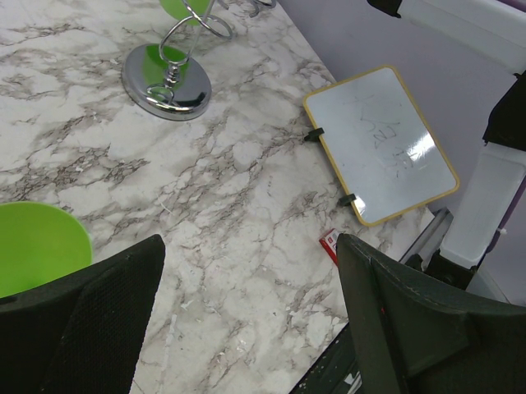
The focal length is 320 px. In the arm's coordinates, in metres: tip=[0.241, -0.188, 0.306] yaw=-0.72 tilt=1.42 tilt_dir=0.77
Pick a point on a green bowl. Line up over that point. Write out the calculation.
Green bowl: pixel (44, 242)
Going straight down, the gripper lands at: (139, 328)
Error right in the picture ≈ -0.105 m
Error up in the picture ≈ 0.047 m
Picture right, in the arm's axes = (cos(yaw), sin(yaw)) = (cos(-0.72), sin(-0.72)) = (0.752, -0.659)
Picture up, in the arm's axes = (-sin(yaw), cos(yaw)) = (0.659, 0.752)
Move = error right * picture right + error up * picture up = -0.105 * (0.752, -0.659) + 0.047 * (0.659, 0.752) = (-0.048, 0.105) m
Target = tip + move = (0.241, -0.188) + (-0.048, 0.105) = (0.193, -0.083) m
Distance to move = sqrt((-0.048)^2 + 0.105^2) = 0.115 m
Lined up before moving (within 0.02 m)? 0.115 >= 0.02, so no
